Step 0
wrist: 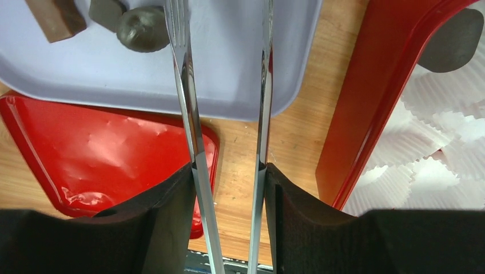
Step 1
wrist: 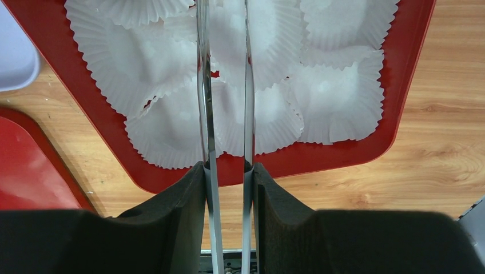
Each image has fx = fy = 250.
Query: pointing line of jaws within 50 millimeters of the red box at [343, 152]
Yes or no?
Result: No.
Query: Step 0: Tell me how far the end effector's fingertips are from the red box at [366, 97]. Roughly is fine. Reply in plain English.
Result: Approximately 87 millimeters.
